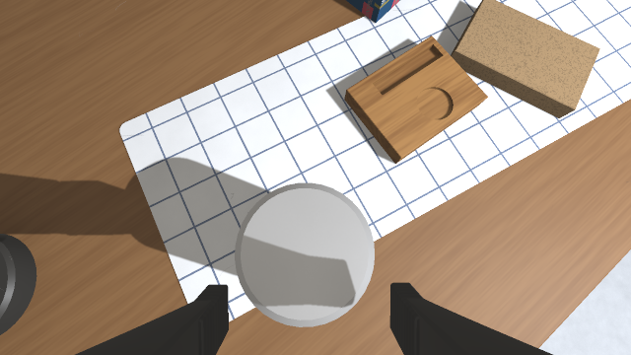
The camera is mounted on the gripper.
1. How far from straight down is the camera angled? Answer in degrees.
14 deg
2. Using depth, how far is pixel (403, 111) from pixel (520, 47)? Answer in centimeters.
14 centimeters
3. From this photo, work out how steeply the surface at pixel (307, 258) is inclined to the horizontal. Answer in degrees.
0 deg
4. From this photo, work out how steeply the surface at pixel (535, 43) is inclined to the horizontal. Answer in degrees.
0 deg
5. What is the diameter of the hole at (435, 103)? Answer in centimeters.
3 centimeters
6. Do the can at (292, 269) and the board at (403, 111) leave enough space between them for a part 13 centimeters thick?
no
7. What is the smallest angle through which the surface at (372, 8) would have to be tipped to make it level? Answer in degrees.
90 deg
